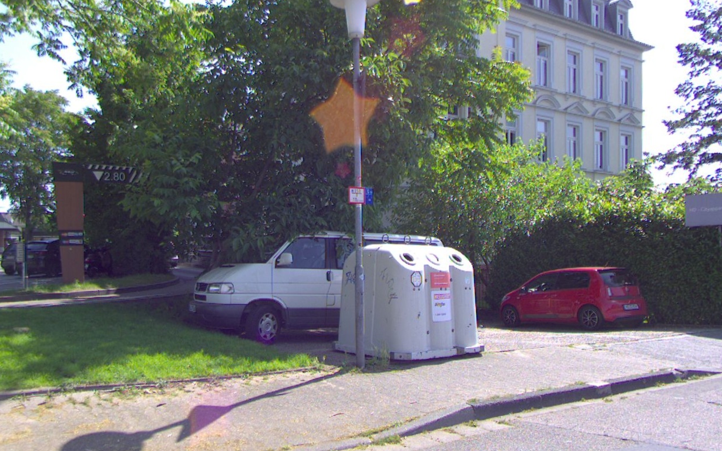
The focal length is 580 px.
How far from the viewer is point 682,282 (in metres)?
14.4

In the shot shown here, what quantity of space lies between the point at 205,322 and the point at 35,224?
59.1 meters

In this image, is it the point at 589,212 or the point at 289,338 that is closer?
the point at 289,338

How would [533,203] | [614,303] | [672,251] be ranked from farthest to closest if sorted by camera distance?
[533,203], [672,251], [614,303]

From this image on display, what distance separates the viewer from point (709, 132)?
2517 centimetres

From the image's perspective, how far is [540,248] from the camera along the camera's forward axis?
17291 mm

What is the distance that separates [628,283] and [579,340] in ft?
16.9

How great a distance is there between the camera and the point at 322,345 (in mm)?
8392

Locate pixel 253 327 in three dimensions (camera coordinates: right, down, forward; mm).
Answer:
(-1677, 1525, 8817)

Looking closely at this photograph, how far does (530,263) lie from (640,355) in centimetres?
917

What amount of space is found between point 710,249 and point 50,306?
13918 mm

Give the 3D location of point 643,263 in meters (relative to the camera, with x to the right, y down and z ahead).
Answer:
(6.92, 0.92, 15.06)

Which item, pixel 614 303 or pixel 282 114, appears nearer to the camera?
pixel 282 114

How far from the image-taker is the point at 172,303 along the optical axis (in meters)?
11.2

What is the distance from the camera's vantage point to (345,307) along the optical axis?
27.4 ft

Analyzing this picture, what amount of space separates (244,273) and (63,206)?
8.04 m

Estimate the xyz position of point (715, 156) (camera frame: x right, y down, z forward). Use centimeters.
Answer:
(1438, -267, 2540)

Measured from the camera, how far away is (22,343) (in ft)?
20.0

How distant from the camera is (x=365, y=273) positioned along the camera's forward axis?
317 inches

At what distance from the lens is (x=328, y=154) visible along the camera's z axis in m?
10.9

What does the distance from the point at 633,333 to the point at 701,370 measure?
3136 mm

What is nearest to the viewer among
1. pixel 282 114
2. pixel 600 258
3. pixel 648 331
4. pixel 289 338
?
pixel 289 338

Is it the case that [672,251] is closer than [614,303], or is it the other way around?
[614,303]
